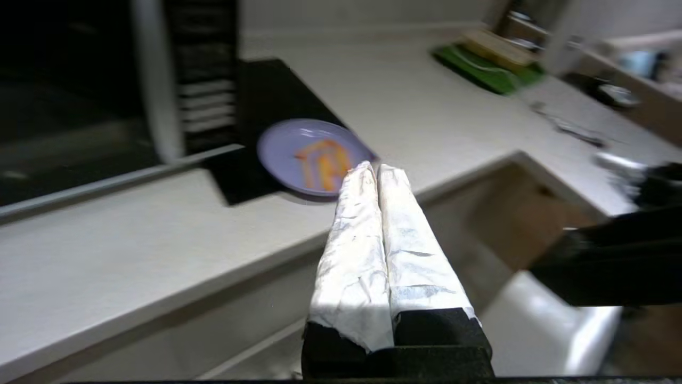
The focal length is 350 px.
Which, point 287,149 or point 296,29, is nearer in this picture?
point 287,149

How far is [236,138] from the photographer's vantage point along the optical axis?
57.0cm

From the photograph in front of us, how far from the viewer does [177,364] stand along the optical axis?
565 millimetres

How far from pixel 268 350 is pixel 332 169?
408mm

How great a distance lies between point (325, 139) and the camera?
2.180 ft

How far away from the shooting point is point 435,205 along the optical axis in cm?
78.8

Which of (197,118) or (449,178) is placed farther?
(449,178)

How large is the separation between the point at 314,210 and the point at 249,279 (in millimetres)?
144

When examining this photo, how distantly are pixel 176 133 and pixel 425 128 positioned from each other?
1.762 ft

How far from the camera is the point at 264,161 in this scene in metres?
0.571

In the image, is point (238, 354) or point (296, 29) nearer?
point (238, 354)

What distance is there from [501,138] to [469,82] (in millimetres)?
261

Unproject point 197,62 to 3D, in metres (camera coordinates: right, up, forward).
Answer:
(-0.188, 0.178, 0.447)

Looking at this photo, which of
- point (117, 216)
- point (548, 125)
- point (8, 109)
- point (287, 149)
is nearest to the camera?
point (8, 109)

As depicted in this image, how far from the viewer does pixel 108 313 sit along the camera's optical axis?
38.7 centimetres

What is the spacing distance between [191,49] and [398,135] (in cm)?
45.5

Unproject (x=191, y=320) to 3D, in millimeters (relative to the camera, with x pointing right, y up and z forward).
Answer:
(-217, -175, 495)

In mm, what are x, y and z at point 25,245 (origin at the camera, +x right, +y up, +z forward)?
(-387, -57, 416)

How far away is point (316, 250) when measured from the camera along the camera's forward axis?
1.861 ft

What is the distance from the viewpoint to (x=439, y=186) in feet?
2.237

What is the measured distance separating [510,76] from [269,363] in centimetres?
102.1

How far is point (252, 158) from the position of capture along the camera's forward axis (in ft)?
1.980

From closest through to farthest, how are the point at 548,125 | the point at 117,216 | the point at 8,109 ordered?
the point at 8,109
the point at 117,216
the point at 548,125
